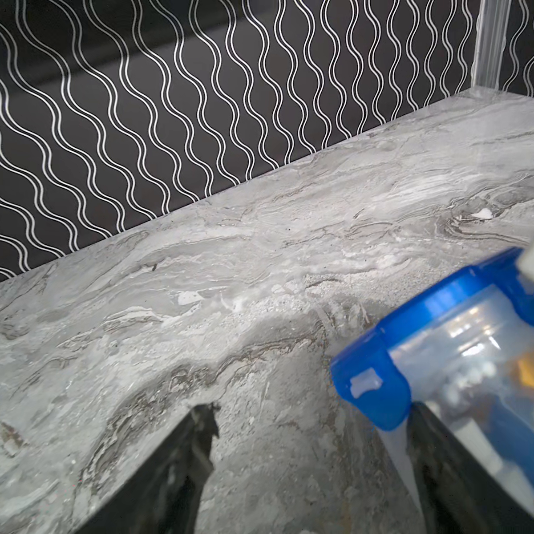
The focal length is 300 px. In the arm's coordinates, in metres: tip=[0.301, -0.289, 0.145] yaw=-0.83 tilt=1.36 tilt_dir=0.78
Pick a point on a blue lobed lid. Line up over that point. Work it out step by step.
Blue lobed lid: at (378, 384)
Where the gripper would land: (350, 525)
Gap right in the image ~ 0.023 m
Gap up in the image ~ 0.007 m
Image right, in the arm's axes = (cos(yaw), sin(yaw)) = (cos(-0.83), sin(-0.83)) = (0.675, -0.738)
Image up, in the arm's axes = (-sin(yaw), cos(yaw)) = (0.738, 0.675)
Move = gap right * image right + gap up * image up = 0.023 * (0.675, -0.738) + 0.007 * (0.738, 0.675) = (0.021, -0.012) m
Goal = tip + move = (0.301, -0.289) + (0.021, -0.012) = (0.322, -0.301) m
Distance to move = sqrt(0.021**2 + (-0.012)**2) = 0.024 m
Already lined up (within 0.02 m)? 0.024 >= 0.02, so no
